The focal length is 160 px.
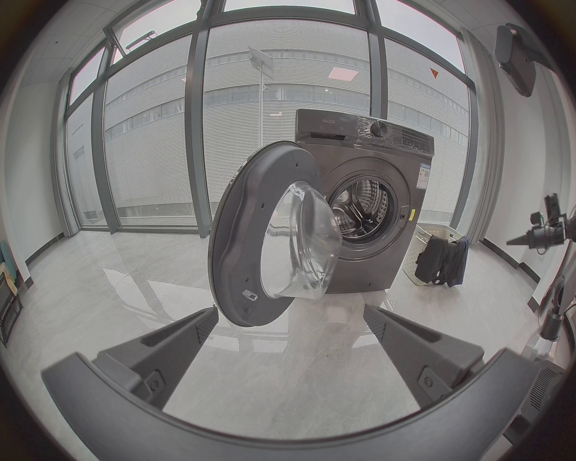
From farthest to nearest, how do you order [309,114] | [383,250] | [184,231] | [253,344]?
1. [184,231]
2. [383,250]
3. [253,344]
4. [309,114]

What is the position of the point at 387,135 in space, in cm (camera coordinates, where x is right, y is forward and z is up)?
(36.2, 45.1, 34.3)

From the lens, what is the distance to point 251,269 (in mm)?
248

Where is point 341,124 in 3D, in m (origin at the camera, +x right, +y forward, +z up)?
(0.182, 0.449, 0.358)

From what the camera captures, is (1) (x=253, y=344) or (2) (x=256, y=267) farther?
(1) (x=253, y=344)

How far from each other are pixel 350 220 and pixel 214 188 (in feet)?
3.77

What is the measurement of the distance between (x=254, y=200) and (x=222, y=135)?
4.122 feet

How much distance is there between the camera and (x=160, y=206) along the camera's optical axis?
1.34 metres

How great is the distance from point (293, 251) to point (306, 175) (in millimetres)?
186

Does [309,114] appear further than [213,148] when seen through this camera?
No

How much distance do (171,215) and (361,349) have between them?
1.87 m

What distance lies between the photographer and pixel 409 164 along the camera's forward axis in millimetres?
492

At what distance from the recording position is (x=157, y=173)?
1.20 metres

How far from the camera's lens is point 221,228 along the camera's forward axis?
0.20 metres

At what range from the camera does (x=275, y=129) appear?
3.599ft

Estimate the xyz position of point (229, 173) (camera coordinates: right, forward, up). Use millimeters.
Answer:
(-495, 1246, 494)

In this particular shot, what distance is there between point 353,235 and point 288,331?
53.5 centimetres

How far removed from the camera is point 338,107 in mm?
1005

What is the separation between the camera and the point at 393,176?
52.6 cm

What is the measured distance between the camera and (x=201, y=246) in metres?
1.20

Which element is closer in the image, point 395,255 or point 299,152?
point 299,152

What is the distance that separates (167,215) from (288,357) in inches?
66.01

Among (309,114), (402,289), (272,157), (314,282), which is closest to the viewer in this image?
(272,157)
